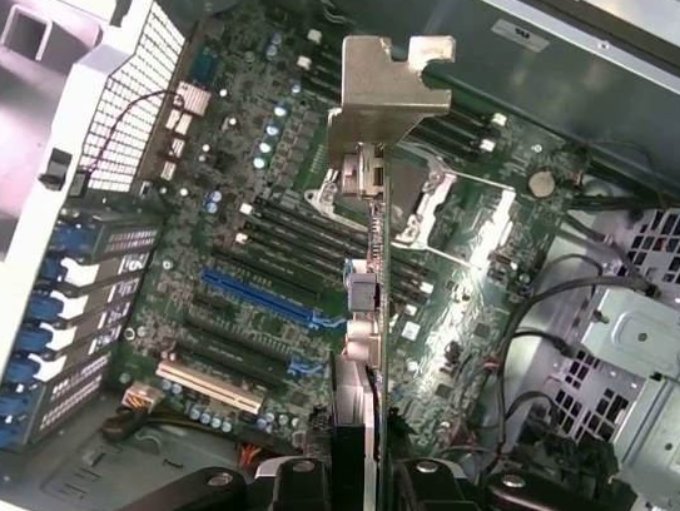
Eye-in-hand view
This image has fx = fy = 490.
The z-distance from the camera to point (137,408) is 36 cm.
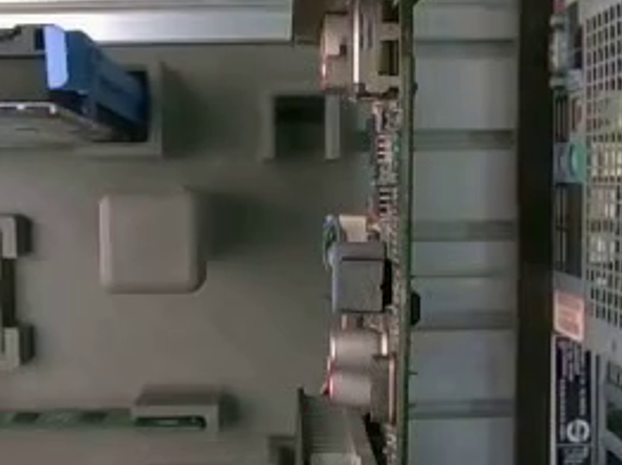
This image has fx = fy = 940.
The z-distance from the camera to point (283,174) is 40 cm.
